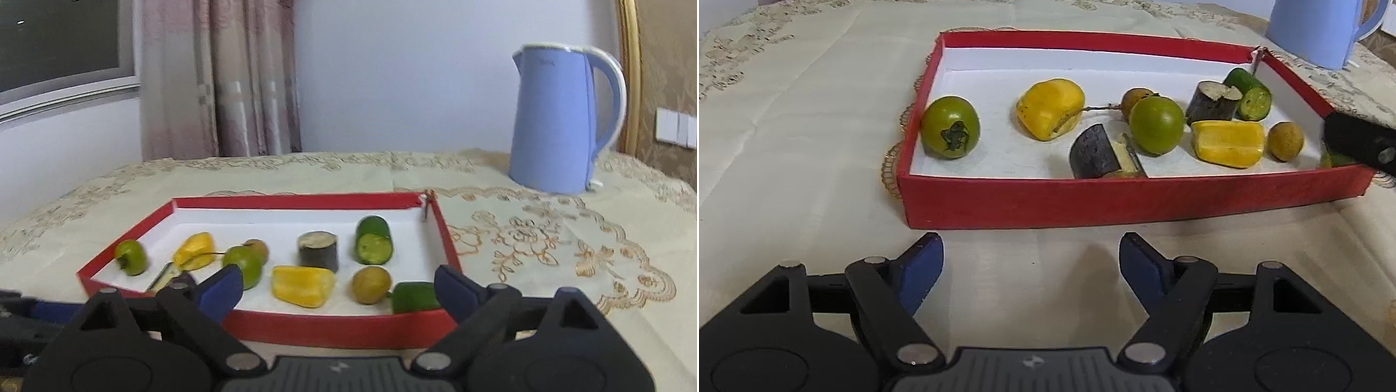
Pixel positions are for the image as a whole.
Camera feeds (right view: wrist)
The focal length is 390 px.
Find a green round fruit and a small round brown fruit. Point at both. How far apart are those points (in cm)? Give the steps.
Green round fruit: at (1157, 126), depth ≈ 23.2 cm
Small round brown fruit: at (1285, 141), depth ≈ 23.4 cm
Offset across the image ≈ 10.3 cm
Depth offset = 23.4 - 23.2 = 0.2 cm
Distance = √(offset across the image² + depth offset²) = √(10.3² + 0.2²) = 10.3 cm
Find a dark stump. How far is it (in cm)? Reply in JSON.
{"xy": [1211, 102], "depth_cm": 25.1}
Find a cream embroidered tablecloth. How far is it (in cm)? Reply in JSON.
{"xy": [775, 123], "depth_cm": 24.2}
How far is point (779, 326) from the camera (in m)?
0.059
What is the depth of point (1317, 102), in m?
0.268
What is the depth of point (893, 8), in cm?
47.3
